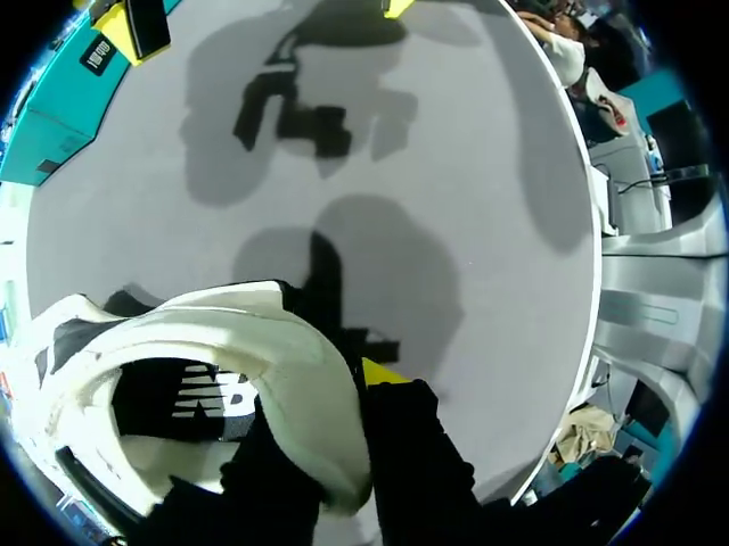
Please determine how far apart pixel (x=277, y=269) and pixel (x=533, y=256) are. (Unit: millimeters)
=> ~209 mm
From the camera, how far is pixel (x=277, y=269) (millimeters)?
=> ~152 mm
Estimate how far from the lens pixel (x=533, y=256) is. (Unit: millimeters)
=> ~171 mm
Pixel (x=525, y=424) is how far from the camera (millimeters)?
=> ~185 mm
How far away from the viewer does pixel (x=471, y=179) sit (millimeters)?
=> ~161 mm
